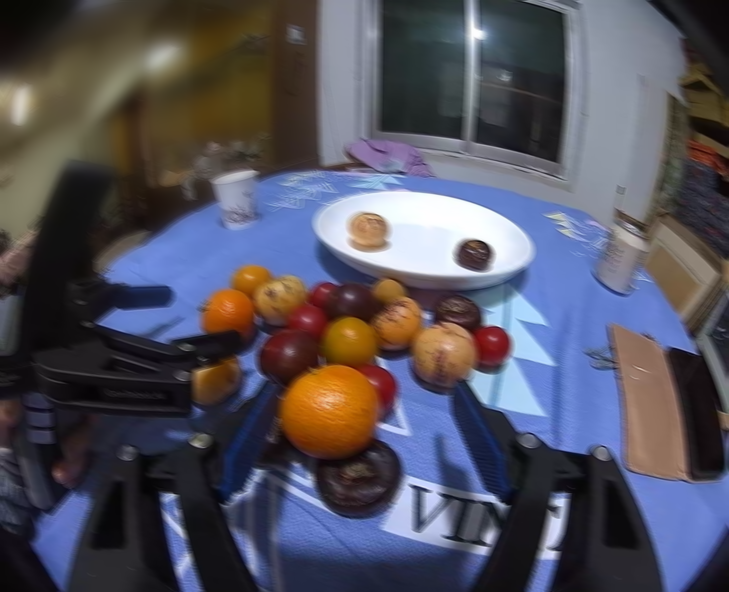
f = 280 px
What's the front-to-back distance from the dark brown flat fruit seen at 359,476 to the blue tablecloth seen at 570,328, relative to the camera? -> 104 mm farther.
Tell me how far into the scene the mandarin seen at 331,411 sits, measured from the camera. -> 108 mm.
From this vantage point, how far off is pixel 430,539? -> It's roughly 100 mm from the lens.
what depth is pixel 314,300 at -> I'd estimate 222 mm.
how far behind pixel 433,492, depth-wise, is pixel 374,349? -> Around 53 mm, I think.
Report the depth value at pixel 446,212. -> Roughly 392 mm.
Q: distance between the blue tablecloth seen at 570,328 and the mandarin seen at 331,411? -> roughly 238 mm
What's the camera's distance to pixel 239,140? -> Maybe 1227 mm.
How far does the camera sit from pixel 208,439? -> The camera is 68 mm from pixel 208,439.
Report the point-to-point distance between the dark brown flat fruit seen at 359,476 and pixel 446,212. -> Approximately 378 mm.
